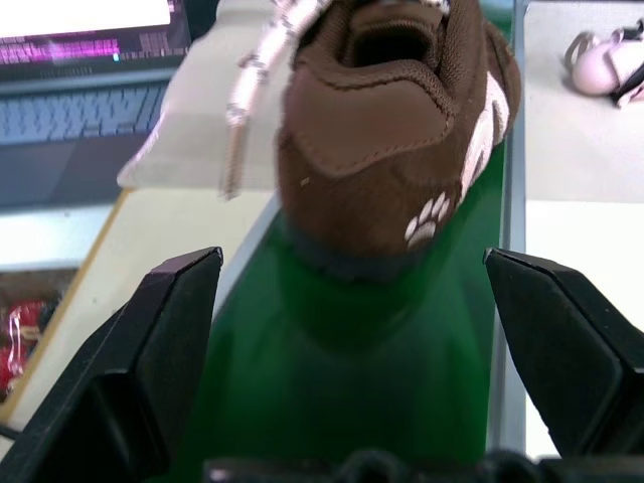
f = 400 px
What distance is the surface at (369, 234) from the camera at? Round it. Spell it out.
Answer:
Twelve centimetres
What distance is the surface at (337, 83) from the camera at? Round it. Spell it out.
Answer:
Eleven centimetres
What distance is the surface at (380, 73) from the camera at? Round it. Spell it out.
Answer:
Eleven centimetres
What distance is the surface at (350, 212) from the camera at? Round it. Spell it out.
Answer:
Twelve centimetres
